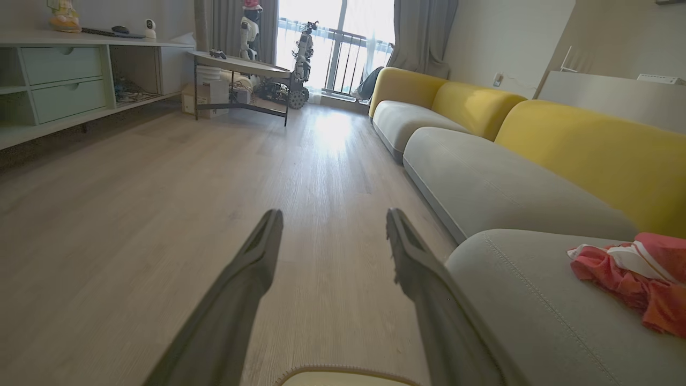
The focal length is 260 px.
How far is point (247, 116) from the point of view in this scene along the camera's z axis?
7.671ft

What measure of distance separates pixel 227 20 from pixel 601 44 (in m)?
3.409

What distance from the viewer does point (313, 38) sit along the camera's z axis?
327.6 centimetres

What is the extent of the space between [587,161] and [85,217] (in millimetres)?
1965

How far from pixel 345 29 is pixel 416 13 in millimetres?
896

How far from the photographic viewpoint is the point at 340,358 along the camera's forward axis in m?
0.605

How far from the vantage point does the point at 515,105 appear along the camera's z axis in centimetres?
165.5

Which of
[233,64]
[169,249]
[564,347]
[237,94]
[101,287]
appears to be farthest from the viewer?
[237,94]

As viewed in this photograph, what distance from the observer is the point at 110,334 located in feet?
1.783

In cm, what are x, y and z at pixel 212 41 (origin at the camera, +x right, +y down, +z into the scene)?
(-145.9, -164.3, 293.9)

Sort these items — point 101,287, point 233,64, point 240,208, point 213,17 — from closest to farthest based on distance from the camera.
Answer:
point 101,287 → point 240,208 → point 233,64 → point 213,17

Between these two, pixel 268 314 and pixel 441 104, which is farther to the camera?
pixel 441 104

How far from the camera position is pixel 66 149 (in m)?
1.202

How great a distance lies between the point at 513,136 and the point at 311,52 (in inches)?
91.41

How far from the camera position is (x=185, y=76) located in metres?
1.907

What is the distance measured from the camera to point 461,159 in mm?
1172

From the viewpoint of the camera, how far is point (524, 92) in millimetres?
1920

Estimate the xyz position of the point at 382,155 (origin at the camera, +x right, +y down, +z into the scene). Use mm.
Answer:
(323, -234, 2046)

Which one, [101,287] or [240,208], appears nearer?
[101,287]

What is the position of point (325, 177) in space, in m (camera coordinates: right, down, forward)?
(-0.087, -0.043, 1.487)

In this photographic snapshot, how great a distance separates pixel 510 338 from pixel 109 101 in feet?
6.020

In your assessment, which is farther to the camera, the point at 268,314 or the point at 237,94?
the point at 237,94

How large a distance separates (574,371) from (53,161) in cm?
179.5
